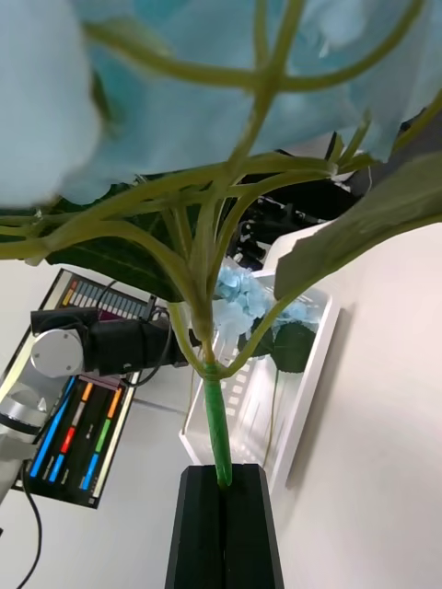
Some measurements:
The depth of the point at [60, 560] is 2.09 meters.
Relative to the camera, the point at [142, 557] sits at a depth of 2.29 meters.
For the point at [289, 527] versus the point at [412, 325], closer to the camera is the point at [412, 325].
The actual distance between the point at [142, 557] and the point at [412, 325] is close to 2.56 meters.
